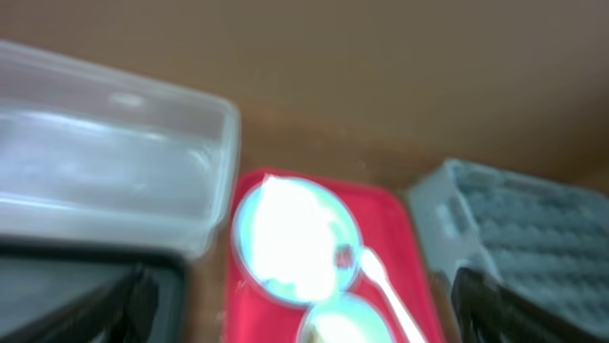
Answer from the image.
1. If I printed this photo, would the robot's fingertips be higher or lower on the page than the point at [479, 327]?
Higher.
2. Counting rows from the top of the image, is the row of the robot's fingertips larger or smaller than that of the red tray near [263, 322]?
Smaller.
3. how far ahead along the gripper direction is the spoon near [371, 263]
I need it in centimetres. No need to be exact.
28 cm.
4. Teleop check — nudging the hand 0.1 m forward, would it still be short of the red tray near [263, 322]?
Yes.
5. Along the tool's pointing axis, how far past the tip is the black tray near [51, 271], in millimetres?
165 mm.
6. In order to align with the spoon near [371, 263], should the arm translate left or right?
Right.
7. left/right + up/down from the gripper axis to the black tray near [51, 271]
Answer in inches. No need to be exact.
Left: 10 in, down: 6 in.
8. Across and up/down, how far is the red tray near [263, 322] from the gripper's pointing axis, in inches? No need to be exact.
Left: 2 in, down: 10 in.
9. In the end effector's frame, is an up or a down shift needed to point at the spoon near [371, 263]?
Down.
